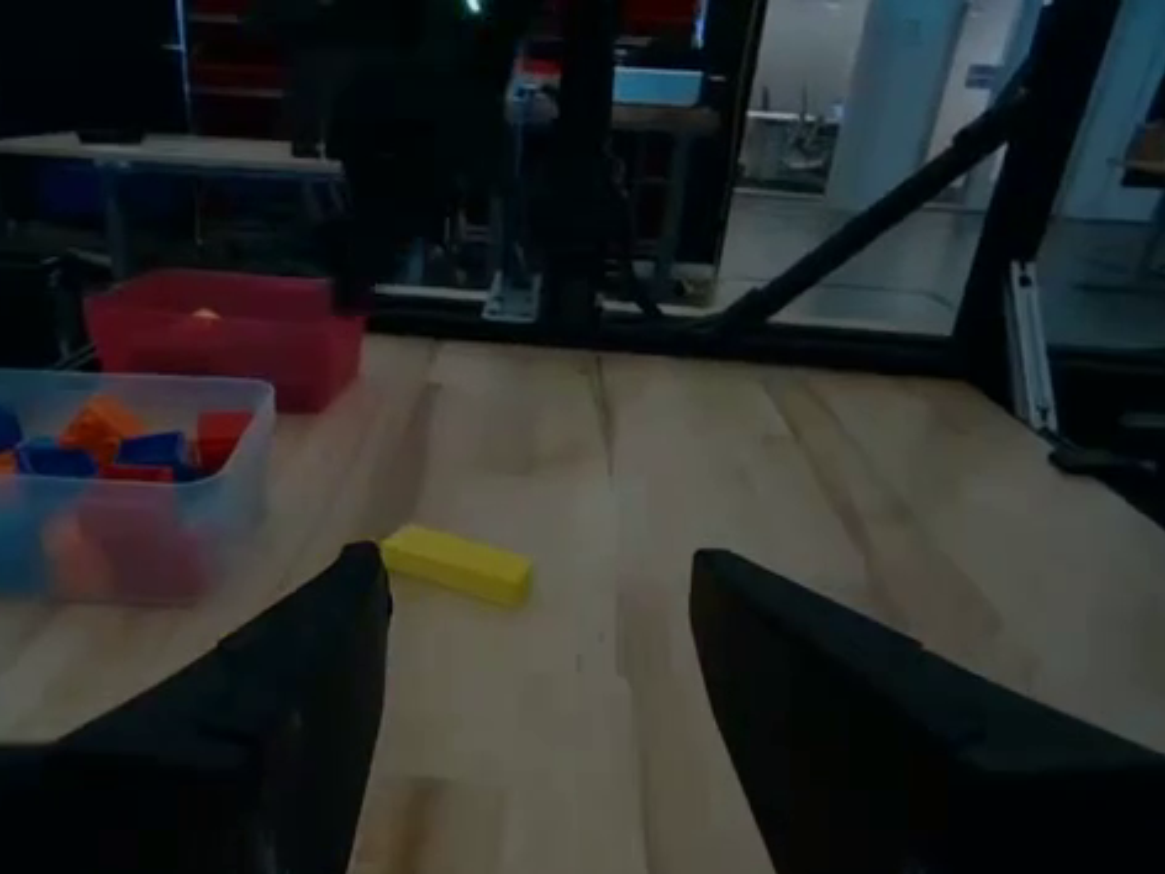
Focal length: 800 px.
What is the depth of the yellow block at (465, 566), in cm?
39.7
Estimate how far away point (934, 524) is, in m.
0.469
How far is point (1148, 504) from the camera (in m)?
0.507
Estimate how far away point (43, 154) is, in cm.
267.4
